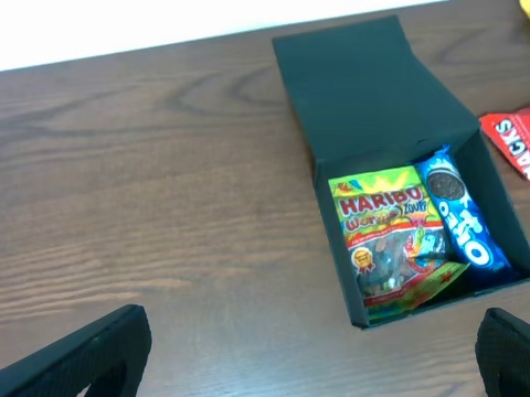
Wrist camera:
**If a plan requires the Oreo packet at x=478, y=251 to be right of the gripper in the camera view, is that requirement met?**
yes

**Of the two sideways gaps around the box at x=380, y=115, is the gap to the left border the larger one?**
yes

